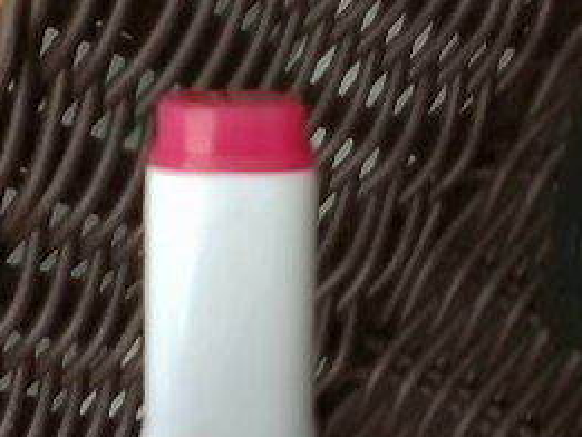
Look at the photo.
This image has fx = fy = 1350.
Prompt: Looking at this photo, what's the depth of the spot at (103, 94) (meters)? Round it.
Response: It's about 0.19 meters away.

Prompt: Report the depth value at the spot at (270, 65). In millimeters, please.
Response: It's roughly 210 millimeters from the lens.

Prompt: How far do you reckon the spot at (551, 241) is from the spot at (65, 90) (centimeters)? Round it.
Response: ~7 centimeters

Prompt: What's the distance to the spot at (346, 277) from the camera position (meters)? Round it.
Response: I'd say 0.23 meters.

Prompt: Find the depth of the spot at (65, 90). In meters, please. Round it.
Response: Around 0.19 meters.

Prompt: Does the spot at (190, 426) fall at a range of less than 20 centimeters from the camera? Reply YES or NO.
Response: YES.

